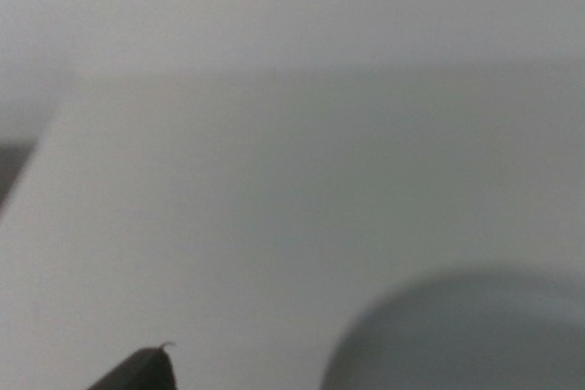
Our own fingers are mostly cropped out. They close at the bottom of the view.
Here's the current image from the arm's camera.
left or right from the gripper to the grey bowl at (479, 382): right
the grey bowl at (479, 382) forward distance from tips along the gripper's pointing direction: 18.2 centimetres
